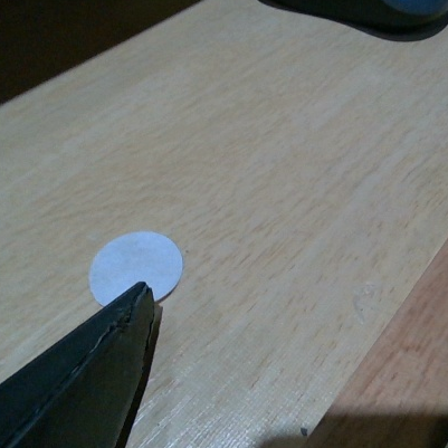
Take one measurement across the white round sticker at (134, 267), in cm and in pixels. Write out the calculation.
True size: about 2.5 cm
Edges: (88, 270), (183, 264)
Apparent size = sqrt((183 - 88)^2 + (270 - 264)^2) = 95 px
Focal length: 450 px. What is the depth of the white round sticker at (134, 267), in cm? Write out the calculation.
Distance from the camera = focal length * true size / apparent size = 450 * 2.5 / 95 = 11.8 cm
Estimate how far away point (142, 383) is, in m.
0.10
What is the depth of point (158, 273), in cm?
11.6
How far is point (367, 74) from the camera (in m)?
0.18
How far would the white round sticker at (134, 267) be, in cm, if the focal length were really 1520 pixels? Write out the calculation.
Distance from the camera = focal length * true size / apparent size = 1520 * 2.5 / 95 = 40.0 cm
